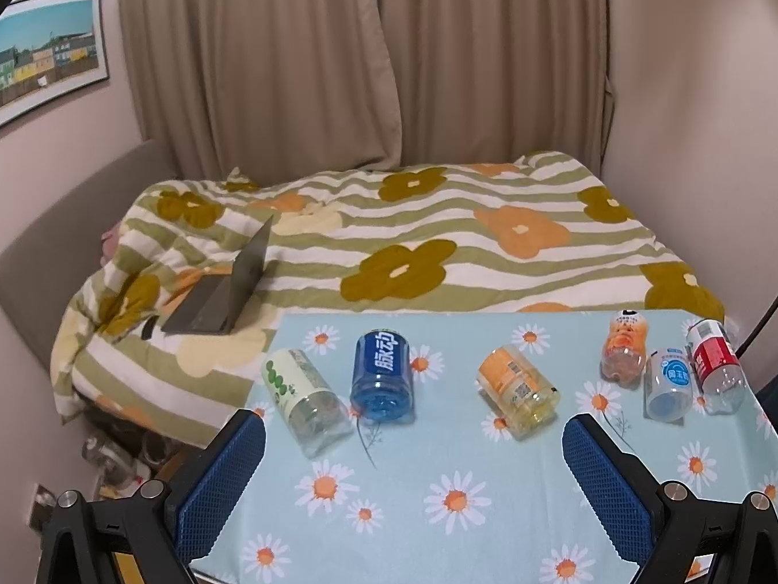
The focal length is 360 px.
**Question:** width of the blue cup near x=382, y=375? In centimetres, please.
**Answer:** From the image, the width of the blue cup near x=382, y=375 is estimated at 6.5 cm.

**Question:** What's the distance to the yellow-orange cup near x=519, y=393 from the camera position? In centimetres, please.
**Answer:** In this image, the depth of the yellow-orange cup near x=519, y=393 is roughly 34.0 cm.

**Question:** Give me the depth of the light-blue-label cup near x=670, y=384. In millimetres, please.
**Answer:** Looking through the camera, the light-blue-label cup near x=670, y=384 is about 319 mm away.

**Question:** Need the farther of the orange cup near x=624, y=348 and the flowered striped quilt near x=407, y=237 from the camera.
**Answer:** Of the two, the orange cup near x=624, y=348 and the flowered striped quilt near x=407, y=237, the farther is the flowered striped quilt.

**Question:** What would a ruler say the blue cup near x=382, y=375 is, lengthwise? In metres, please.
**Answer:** The overall length of the blue cup near x=382, y=375 works out to 0.108 m.

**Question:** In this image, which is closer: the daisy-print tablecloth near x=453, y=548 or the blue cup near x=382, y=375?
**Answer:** From the camera's viewpoint, the closer of the daisy-print tablecloth near x=453, y=548 and the blue cup near x=382, y=375 is the daisy-print tablecloth.

